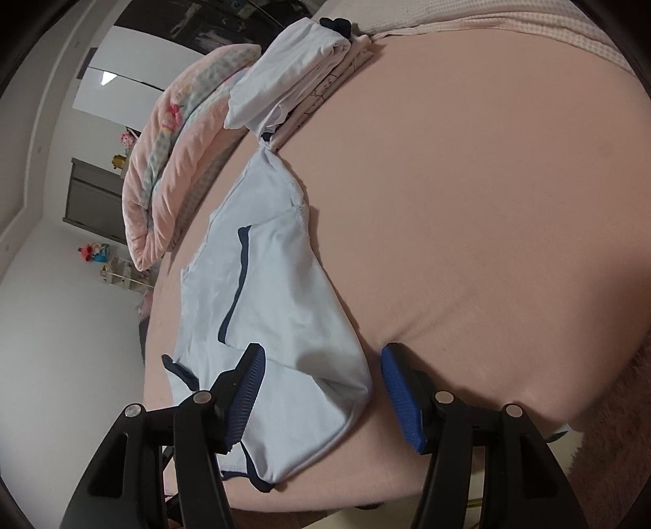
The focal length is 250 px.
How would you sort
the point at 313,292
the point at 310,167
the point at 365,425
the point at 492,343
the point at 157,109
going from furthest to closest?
the point at 157,109 → the point at 310,167 → the point at 313,292 → the point at 365,425 → the point at 492,343

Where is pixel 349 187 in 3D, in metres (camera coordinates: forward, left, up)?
(0.191, -0.019, 0.076)

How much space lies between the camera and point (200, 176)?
774 millimetres

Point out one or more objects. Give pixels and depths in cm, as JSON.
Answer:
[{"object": "rolled pink quilt", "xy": [179, 134], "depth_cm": 65.5}]

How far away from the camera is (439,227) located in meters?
0.124

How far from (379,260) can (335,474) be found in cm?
13.9

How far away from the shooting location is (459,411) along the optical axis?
64 millimetres

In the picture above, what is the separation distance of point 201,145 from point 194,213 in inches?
11.81

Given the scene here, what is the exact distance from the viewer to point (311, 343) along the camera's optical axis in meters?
0.155

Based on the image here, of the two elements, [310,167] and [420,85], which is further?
[310,167]

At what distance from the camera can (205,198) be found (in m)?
0.773

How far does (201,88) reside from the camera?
0.562 m

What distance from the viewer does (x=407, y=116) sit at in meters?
0.161

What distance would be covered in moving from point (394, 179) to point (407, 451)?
165 millimetres

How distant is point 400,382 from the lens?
85mm

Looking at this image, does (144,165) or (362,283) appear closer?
(362,283)

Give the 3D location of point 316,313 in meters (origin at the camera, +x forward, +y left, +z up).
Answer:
(0.165, 0.006, -0.021)

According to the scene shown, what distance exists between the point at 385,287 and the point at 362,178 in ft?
0.302
